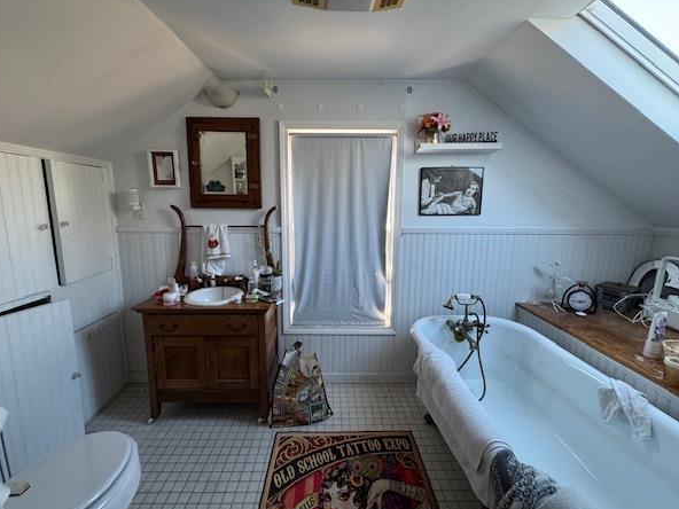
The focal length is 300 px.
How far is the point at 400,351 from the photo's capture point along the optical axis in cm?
257

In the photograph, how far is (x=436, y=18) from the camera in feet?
5.07

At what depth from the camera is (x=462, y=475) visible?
1744mm

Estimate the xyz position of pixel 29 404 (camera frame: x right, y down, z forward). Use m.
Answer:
(-1.64, 0.79, 1.57)

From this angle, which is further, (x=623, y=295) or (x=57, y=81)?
(x=623, y=295)

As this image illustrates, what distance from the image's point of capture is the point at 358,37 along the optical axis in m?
1.69

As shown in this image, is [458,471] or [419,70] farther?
[419,70]

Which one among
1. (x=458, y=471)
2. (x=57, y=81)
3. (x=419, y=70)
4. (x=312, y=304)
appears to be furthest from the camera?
(x=312, y=304)

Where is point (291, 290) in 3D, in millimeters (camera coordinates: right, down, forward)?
(-398, 299, 2517)

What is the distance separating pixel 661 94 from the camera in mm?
1673

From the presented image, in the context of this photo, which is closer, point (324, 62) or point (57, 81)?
point (57, 81)

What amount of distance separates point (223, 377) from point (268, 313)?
1.69 ft

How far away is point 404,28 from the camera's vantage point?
1614 mm

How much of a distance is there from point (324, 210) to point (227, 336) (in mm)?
1168

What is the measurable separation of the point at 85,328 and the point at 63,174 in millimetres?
1039

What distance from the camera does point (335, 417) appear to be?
2.17m

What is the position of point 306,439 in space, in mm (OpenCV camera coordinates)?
(-213, 1189, 1961)

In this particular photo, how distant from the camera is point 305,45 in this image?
69.3 inches

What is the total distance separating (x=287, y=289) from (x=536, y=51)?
222cm

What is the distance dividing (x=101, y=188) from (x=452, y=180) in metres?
2.66

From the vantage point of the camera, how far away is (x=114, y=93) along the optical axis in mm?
1680

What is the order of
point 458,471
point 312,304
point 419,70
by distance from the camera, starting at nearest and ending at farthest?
point 458,471, point 419,70, point 312,304

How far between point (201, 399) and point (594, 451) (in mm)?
2324
